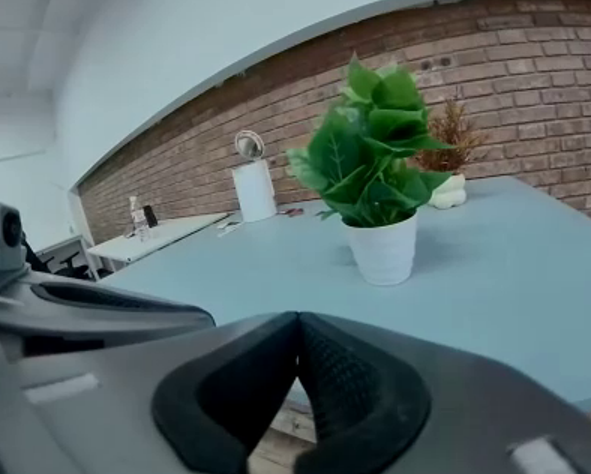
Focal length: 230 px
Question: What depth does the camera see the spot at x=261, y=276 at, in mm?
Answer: 418 millimetres

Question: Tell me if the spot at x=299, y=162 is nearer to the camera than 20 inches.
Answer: yes

